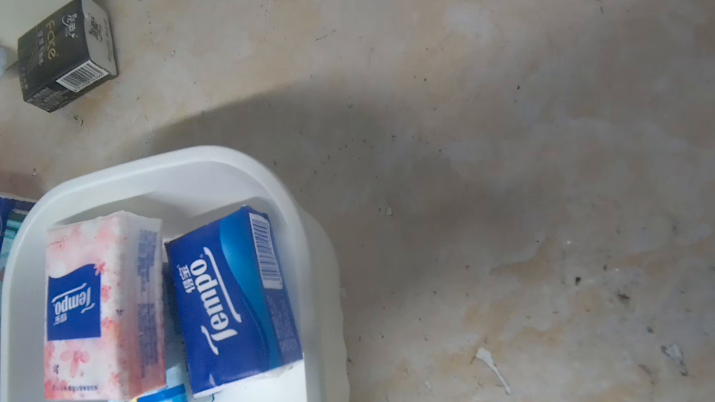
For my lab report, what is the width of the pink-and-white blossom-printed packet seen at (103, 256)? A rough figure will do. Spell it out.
five centimetres
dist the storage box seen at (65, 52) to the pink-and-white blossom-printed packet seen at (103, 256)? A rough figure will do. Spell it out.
sixteen centimetres
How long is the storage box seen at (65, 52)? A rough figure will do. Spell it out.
seven centimetres
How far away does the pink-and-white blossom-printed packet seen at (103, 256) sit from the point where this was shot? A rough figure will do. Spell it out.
sixteen centimetres
